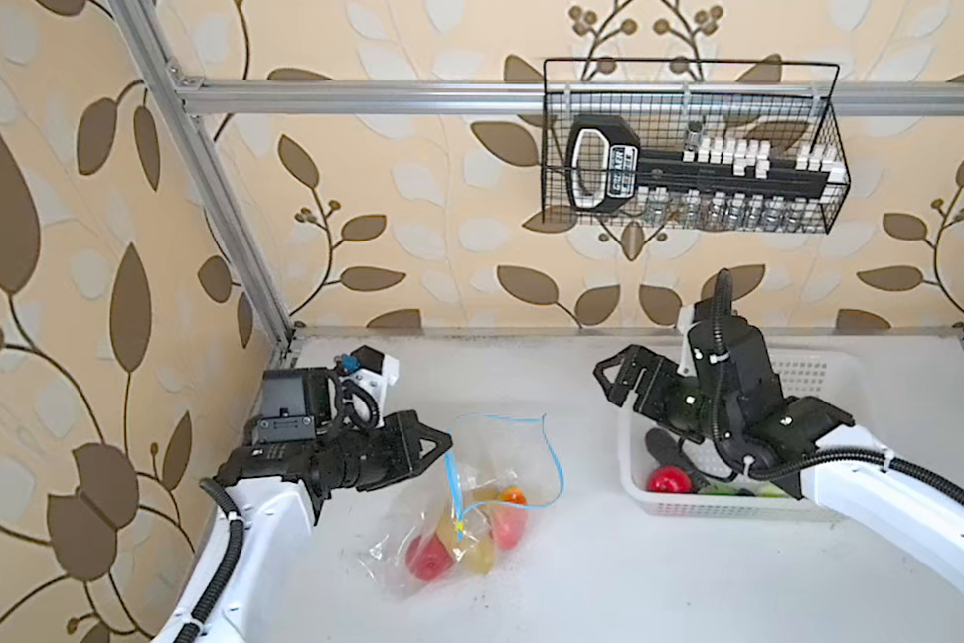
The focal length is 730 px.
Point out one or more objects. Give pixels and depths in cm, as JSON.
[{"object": "red toy tomato", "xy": [669, 480], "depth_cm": 96.6}]
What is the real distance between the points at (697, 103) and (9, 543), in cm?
88.8
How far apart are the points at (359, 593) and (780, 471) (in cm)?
56.8
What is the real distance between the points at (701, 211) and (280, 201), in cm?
61.9
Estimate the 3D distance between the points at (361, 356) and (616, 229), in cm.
49.3
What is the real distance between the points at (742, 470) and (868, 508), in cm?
11.4
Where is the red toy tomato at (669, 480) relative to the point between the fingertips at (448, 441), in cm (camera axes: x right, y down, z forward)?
26.7, 5.7, 12.9
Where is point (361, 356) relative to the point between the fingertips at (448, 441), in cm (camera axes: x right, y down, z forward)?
-8.0, -9.3, -6.7
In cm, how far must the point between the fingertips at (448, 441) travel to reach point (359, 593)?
24.3
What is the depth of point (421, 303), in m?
1.223
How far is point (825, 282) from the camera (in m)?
1.180
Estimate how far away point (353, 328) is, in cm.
126.1
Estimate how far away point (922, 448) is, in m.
1.084
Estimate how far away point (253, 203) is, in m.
1.076
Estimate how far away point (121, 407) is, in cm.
86.3
